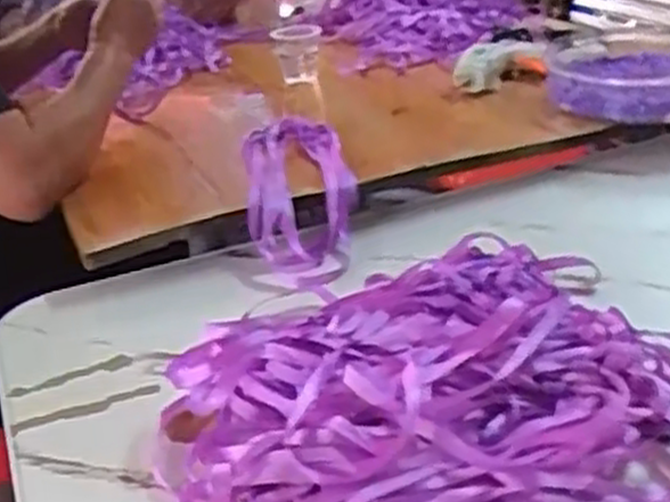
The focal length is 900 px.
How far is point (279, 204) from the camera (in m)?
0.840
